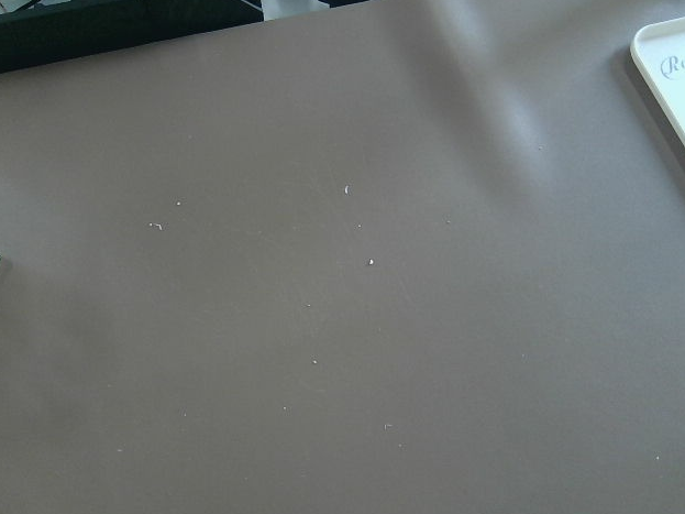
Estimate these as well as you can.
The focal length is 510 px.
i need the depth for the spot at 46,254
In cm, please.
42.3 centimetres.
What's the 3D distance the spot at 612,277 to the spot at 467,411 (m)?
0.178 metres.
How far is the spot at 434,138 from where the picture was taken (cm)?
48.2 centimetres.
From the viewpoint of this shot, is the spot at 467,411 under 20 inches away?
Yes.
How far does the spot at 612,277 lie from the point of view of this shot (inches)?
17.6 inches.
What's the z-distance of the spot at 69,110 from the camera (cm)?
47.0 centimetres.
